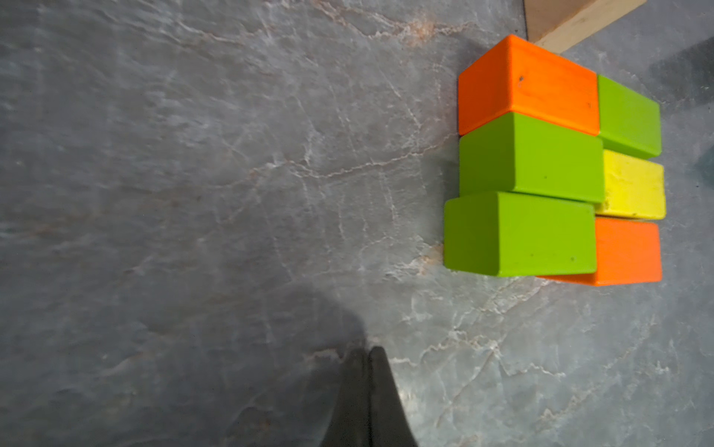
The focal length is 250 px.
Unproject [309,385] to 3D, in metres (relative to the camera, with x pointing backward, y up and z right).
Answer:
(-0.092, -0.057, -0.018)

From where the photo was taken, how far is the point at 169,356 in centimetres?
7.7

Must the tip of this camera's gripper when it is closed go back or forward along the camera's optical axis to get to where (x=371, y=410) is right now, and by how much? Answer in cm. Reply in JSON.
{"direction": "back", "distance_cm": 1.9}

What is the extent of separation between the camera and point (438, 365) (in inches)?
4.42

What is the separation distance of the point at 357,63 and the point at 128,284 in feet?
0.361

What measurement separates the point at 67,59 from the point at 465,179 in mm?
144

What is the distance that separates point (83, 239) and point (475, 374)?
15.6 centimetres

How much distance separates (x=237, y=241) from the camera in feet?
0.281

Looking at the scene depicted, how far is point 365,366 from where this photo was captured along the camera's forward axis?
87 mm

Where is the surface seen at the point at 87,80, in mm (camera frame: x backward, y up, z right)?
(-74, 39, -80)

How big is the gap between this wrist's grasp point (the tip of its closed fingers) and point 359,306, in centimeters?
1.9

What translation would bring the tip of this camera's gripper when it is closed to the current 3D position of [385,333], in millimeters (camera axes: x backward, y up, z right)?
(-8, 7, 10)

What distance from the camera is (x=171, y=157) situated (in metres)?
0.080

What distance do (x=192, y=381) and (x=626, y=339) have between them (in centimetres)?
25.2

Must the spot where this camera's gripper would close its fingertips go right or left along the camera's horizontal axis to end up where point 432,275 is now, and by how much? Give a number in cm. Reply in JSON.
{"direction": "right", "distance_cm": 3.3}

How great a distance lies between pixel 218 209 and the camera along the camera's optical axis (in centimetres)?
8.4

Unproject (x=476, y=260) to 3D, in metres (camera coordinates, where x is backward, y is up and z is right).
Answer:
(-0.098, -0.015, 0.046)

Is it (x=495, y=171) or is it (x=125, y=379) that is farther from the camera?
(x=495, y=171)

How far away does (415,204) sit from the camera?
113mm

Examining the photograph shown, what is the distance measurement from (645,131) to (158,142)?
0.736 feet

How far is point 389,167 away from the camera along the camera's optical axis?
0.109 metres

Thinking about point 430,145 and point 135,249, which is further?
point 430,145

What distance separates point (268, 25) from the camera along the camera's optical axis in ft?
0.308

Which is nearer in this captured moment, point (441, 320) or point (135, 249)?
point (135, 249)
